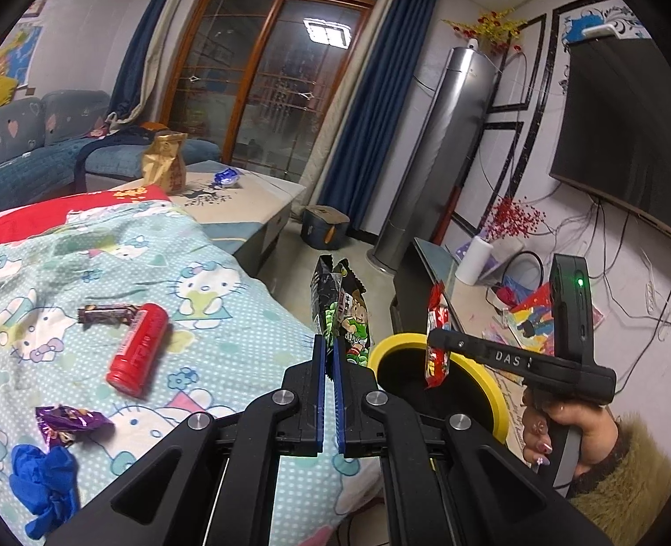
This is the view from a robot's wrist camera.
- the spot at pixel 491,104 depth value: 1490mm
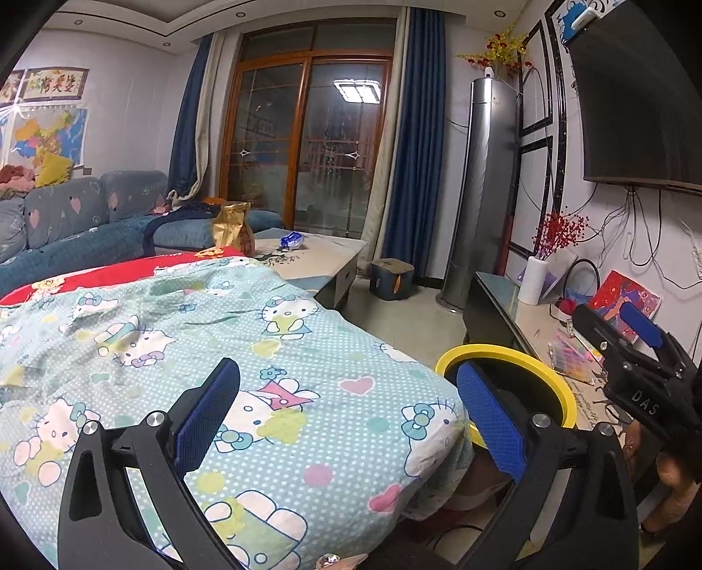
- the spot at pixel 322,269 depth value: 1121mm
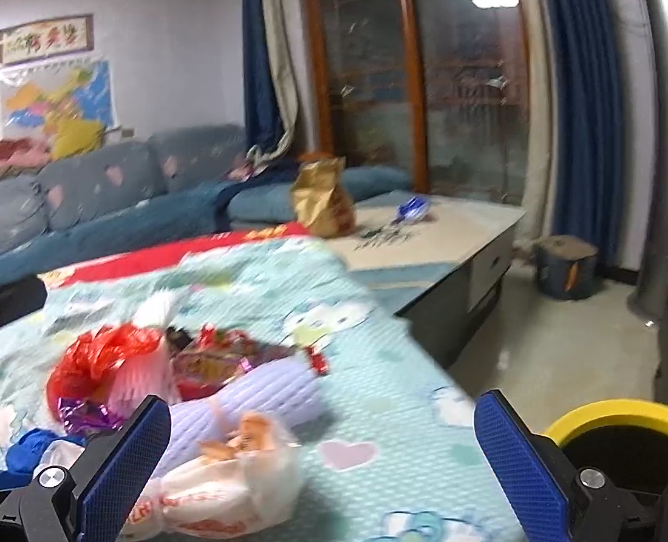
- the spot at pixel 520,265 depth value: 1948mm
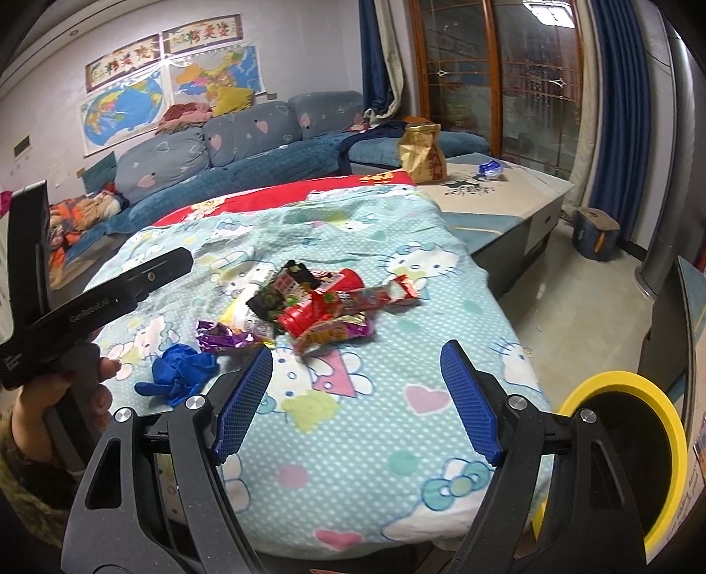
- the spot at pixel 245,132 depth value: 2186mm
